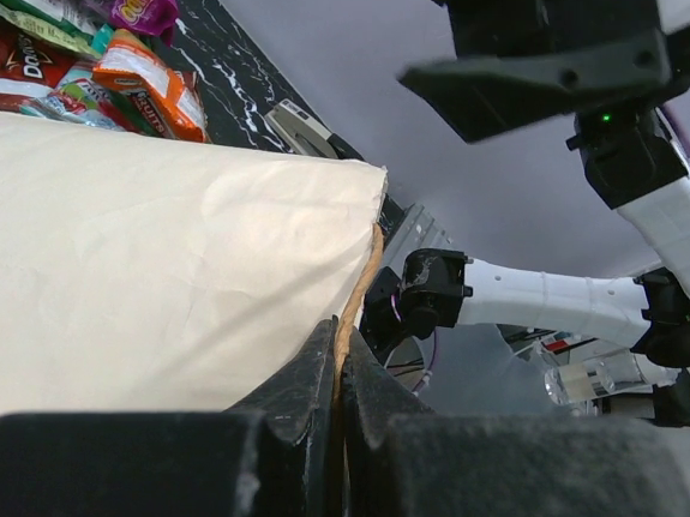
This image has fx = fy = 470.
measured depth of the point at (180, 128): 0.43 m
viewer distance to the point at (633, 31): 0.23 m
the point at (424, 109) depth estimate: 0.72 m
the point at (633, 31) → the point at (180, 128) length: 0.35 m
